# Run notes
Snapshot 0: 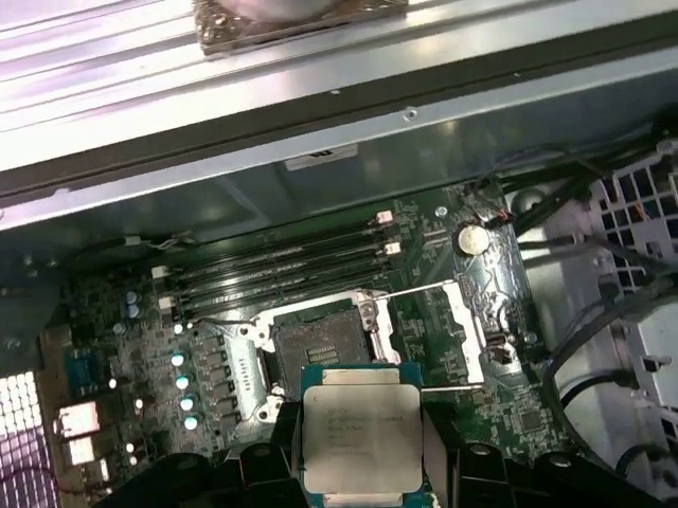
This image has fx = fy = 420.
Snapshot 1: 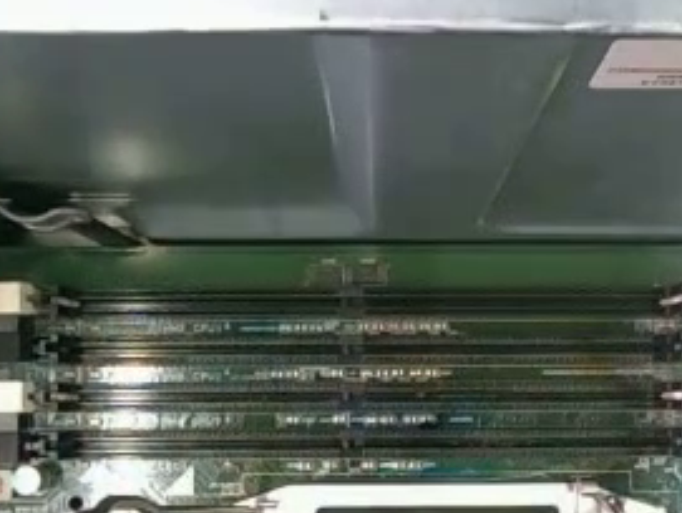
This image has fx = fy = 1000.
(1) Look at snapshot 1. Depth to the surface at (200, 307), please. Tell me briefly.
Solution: Looks like 221 mm.
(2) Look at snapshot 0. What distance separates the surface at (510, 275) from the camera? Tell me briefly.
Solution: Roughly 278 mm from the viewpoint.
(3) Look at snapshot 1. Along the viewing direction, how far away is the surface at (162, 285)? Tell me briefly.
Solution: Roughly 222 mm from the viewpoint.
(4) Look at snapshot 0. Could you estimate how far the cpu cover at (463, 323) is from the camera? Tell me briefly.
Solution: Somewhere near 275 mm.
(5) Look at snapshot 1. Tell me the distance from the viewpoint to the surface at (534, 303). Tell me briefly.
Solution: Close to 218 mm.
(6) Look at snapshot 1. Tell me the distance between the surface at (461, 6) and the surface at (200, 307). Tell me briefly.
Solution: Looks like 155 mm.
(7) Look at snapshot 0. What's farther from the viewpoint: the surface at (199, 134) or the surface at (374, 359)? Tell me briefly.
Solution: The surface at (374, 359) is the more distant one.
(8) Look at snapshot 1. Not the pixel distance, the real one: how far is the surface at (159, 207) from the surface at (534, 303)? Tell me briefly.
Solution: It's about 82 mm.
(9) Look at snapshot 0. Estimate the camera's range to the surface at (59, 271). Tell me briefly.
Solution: About 241 mm from the camera.
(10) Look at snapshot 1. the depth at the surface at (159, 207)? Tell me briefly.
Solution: 204 mm from the camera.
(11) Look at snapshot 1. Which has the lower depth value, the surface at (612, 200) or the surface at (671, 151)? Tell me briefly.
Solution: The surface at (671, 151) is closest.
